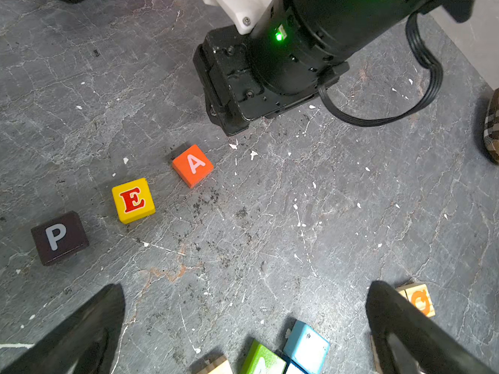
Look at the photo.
Please give the horizontal and the vertical move that line up the jaws with the blue block at column 307, row 347.
a) right by 2 inches; up by 6 inches b) left by 2 inches; down by 6 inches c) right by 2 inches; down by 6 inches d) left by 2 inches; up by 6 inches

c)

What's the distance from my viewpoint to the blue block at column 307, row 347?
a) 18 inches b) 37 inches c) 9 inches

c)

